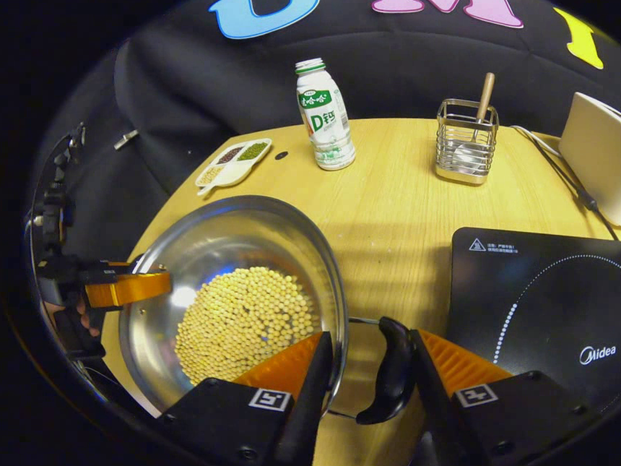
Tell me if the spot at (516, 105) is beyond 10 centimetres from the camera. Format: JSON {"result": true}
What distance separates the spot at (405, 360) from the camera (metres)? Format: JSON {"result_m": 0.098}
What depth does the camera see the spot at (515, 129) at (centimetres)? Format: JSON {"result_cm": 30.3}
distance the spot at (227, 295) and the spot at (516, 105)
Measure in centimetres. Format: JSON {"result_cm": 75.2}
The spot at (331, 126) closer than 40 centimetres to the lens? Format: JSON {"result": true}
